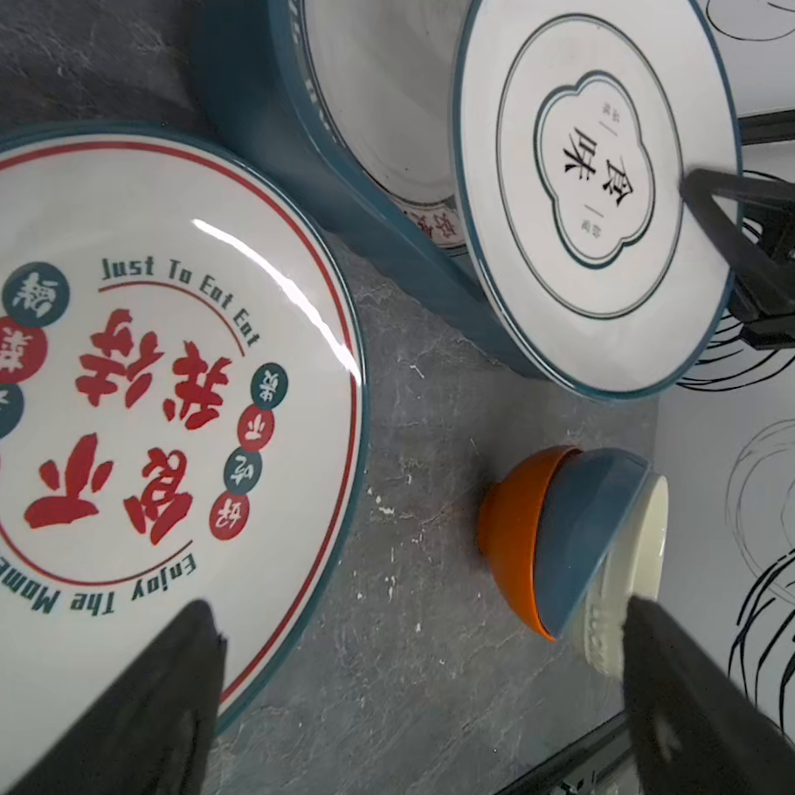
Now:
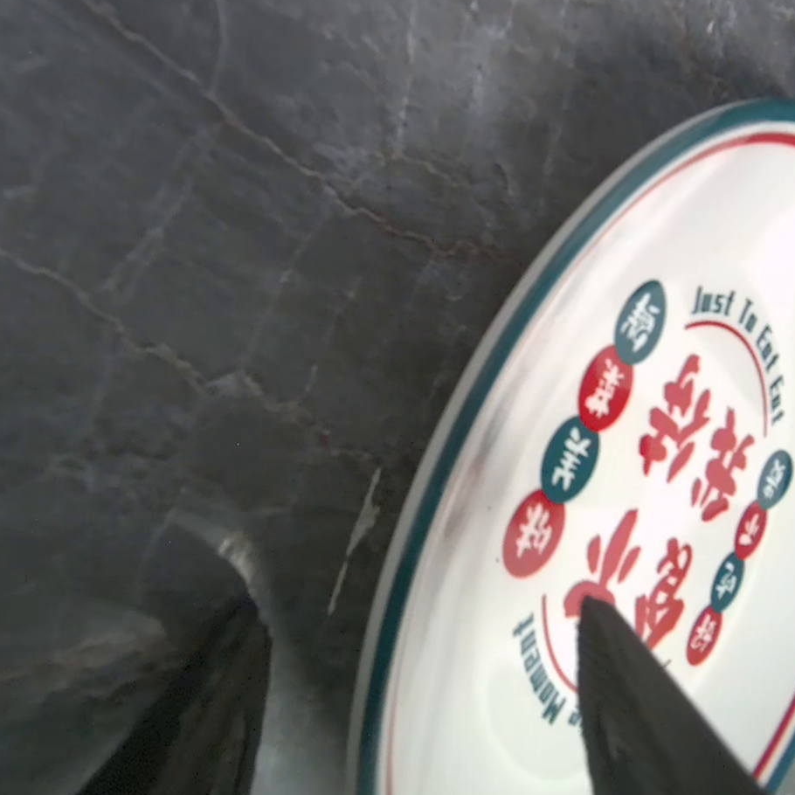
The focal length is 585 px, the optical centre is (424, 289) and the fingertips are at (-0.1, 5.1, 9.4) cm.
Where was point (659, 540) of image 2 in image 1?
[136, 452]
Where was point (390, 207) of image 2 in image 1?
out of view
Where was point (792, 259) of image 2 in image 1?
[207, 223]
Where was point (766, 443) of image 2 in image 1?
[247, 360]
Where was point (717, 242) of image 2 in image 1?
[108, 223]
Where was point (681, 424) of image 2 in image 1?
[127, 362]
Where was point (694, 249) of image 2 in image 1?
[81, 232]
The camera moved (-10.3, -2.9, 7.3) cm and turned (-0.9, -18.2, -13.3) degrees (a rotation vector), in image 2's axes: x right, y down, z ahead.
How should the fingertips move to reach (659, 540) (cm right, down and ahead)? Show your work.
In image 1: (136, 452)
Lens distortion: small
Corrected for the turn = (136, 452) rotated by (0.9, 18.2, 13.3) degrees = (316, 383)
Disparity in x = 316 - 659 = -343 px
Pixels from centre = 316 - 424 = -108 px
Depth = (focal length * move right - pixels from centre * move ahead) / disparity = (585 * (-10.3) - (-108) * 7.3) / (-343) = (-6025.5 - (-788.4)) / (-343) = -5237.1 / (-343) = 15.3 cm
Right of the camera: about 6.2 cm
Down from the camera: about 6.1 cm
Offset = (right, down, depth) - fingertips = (6.2, 6.1, 15.3) - (-0.1, 5.1, 9.4) = (6.3, 1.0, 5.9) cm
Between the fingers? no
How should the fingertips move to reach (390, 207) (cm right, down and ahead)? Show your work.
In image 1: out of view, so can't triangulate
Depth by eye: about 9.8 cm
Right of the camera = (x - centre x) * depth / focal length = (390 - 424) * 9.8 / 585 = -0.6 cm
Down from the camera = (y - centre y) * depth / focal length = (207 - 289) * 9.8 / 585 = -1.4 cm
Offset = (right, down, depth) - fingertips = (-0.6, -1.4, 9.8) - (-0.1, 5.1, 9.4) = (-0.5, -6.5, 0.4) cm
Between the fingers? no
